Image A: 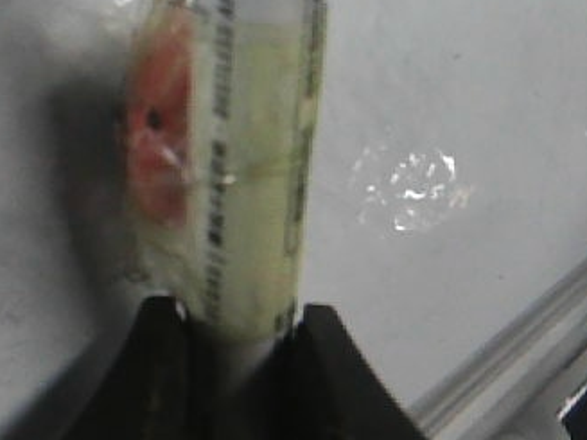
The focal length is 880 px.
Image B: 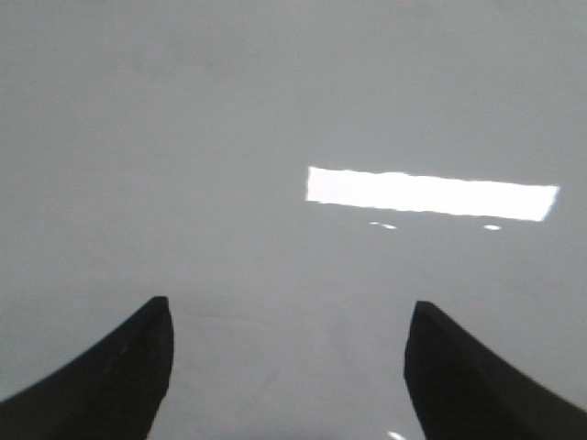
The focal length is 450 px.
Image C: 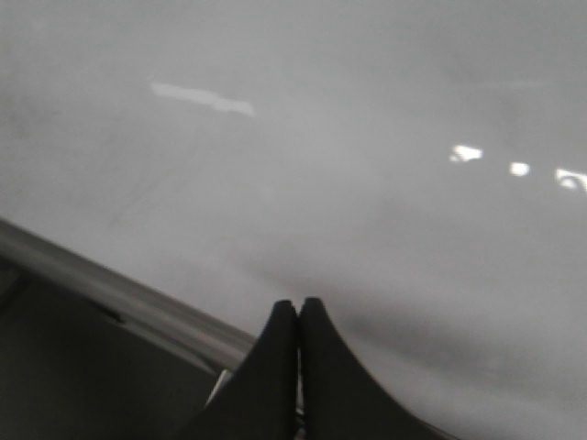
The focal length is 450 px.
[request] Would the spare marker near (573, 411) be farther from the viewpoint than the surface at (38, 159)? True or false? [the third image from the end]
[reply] True
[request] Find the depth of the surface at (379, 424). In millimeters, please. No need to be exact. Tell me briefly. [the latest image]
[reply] Close to 63 mm.
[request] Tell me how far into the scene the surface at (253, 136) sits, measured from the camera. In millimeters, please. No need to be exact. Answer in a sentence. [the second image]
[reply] The surface at (253, 136) sits about 202 mm away.
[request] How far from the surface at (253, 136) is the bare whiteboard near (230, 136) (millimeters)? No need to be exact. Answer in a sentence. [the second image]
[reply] That's roughly 10 mm.
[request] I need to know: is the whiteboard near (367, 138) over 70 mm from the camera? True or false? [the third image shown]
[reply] True
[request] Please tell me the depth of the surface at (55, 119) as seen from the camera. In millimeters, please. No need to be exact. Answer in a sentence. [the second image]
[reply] The surface at (55, 119) sits about 193 mm away.
